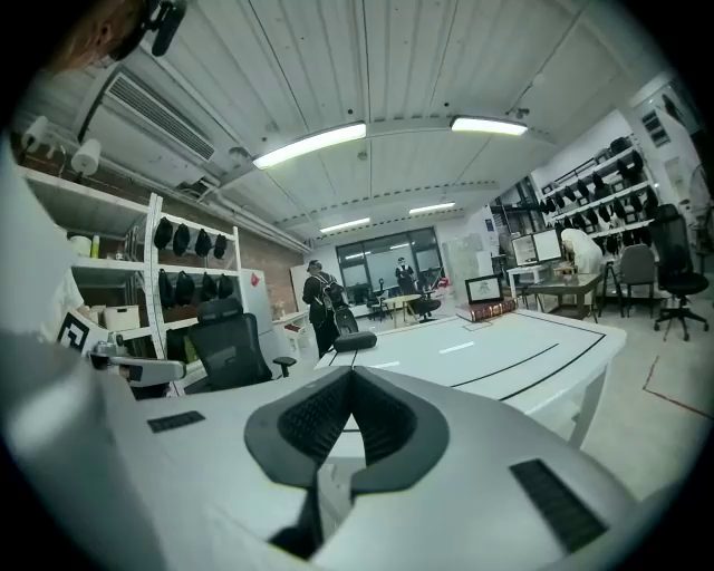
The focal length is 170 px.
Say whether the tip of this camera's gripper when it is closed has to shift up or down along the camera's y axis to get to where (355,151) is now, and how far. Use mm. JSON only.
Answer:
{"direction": "up", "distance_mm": 1952}

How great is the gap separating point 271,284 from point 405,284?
2.73 meters

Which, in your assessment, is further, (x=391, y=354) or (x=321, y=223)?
(x=321, y=223)

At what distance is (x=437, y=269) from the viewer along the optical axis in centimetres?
441.0

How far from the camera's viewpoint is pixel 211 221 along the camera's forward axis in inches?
77.99

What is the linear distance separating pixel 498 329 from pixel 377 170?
9.881ft

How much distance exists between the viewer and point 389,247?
4.47 m

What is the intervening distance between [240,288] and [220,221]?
1.46 metres

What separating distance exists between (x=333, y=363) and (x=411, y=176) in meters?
3.54

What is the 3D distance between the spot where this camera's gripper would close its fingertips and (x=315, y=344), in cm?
370.8

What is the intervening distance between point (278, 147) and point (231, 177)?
97.2 cm

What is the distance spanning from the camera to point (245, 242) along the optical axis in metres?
2.80

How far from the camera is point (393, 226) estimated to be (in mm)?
4483

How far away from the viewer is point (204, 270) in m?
1.22

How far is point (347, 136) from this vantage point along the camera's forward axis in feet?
4.54

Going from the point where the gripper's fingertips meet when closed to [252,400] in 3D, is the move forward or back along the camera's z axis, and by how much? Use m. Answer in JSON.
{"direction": "back", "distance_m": 0.053}

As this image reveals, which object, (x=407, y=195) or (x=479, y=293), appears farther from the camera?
(x=407, y=195)

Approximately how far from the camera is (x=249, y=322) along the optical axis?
1193 mm

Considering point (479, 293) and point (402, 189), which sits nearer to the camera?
point (479, 293)

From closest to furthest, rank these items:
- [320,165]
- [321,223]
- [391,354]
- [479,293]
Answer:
[391,354] < [479,293] < [320,165] < [321,223]

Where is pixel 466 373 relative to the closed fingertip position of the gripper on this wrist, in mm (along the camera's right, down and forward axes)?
(242, 138, 191)

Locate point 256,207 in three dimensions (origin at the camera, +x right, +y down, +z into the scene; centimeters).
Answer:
(-196.1, -148.0, 284.4)

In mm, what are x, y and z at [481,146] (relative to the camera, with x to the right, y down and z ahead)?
(2126, -2341, 1994)

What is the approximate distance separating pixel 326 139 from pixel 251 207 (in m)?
2.24

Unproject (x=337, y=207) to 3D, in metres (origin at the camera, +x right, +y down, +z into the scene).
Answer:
(-0.432, -1.713, 3.604)

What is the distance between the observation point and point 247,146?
146.5 centimetres

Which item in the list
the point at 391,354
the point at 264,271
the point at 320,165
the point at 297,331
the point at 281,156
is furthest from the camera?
the point at 264,271
